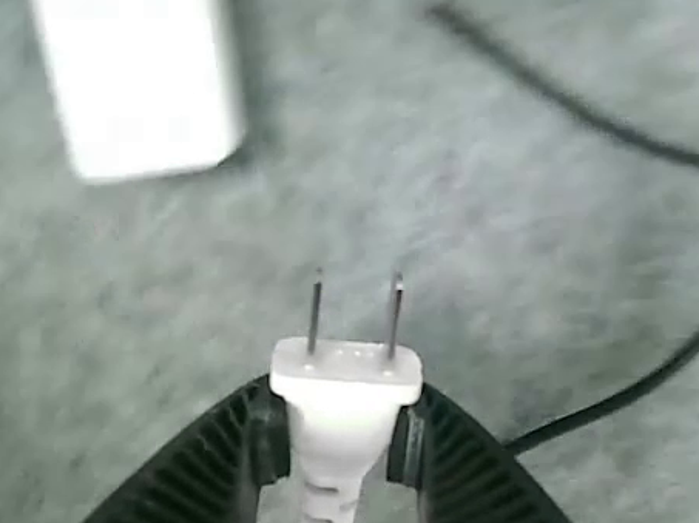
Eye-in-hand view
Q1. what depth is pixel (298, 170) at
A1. Somewhere near 16.0 centimeters.

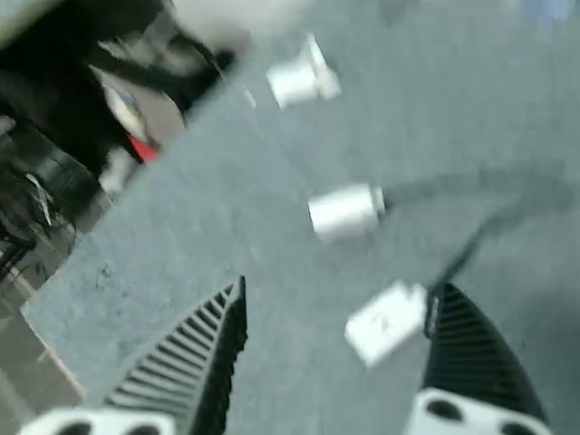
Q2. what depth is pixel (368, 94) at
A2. Somewhere near 37.0 centimeters.

